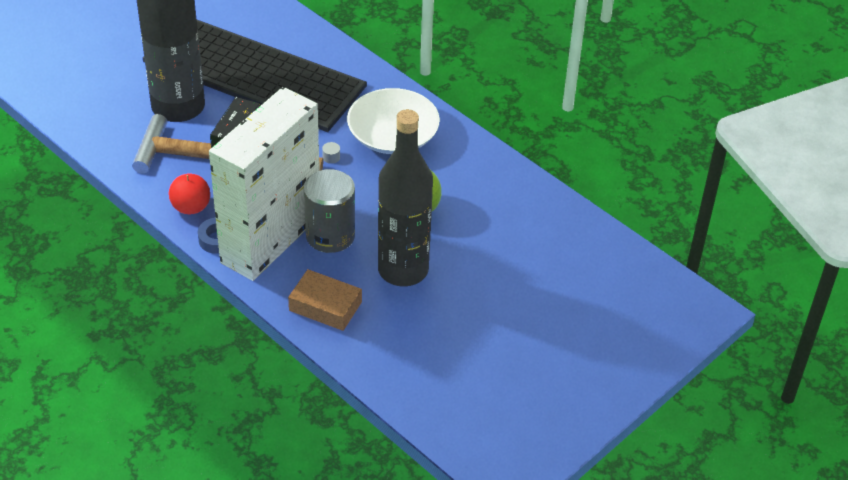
<question>Check whether the distance from the camera to the cylinder @ [331, 152] exceeds 4 m.
a. Yes
b. No</question>
<answer>b</answer>
<question>depth of the keyboard @ [271, 71]
a. 3.95 m
b. 2.51 m</question>
<answer>b</answer>
<question>Along the viewing direction, how far away is the surface at [231, 317]?
a. 6.86 m
b. 29.54 m
c. 3.30 m
d. 14.23 m</question>
<answer>c</answer>
<question>Where along the depth axis is the surface at [419, 205], counting from the camera?
a. 2.10 m
b. 1.48 m</question>
<answer>a</answer>
<question>Depth estimate for the box @ [325, 299], please.
a. 2.16 m
b. 4.05 m</question>
<answer>a</answer>
<question>Tell me how far into the scene the can @ [329, 210] sits, measured from the camera.
a. 0.73 m
b. 2.19 m
c. 1.05 m
d. 1.52 m</question>
<answer>b</answer>
<question>The surface at [769, 63] closer than 2.8 m to the lens?
a. Yes
b. No</question>
<answer>b</answer>
